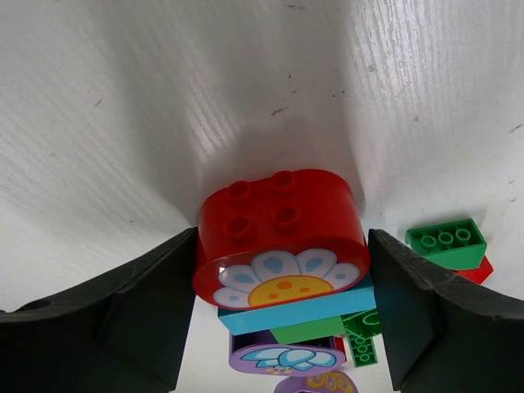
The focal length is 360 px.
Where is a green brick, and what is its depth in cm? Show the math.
Location: (330, 326)
Edge pixels: (275, 337), (342, 324)
Size in pixels = sqrt((342 - 275)**2 + (337 - 324)**2) = 68 px
Physical size ~ 3.1 cm
Distance from the camera = focal length * physical size / size in pixels = 360 * 3.1 / 68 = 16.4 cm
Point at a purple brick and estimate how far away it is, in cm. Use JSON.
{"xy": [330, 390], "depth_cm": 26.6}
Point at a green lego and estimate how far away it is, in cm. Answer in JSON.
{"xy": [456, 244], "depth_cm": 16.3}
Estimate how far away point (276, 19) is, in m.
0.095
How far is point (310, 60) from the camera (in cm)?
10.4
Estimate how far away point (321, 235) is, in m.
0.110
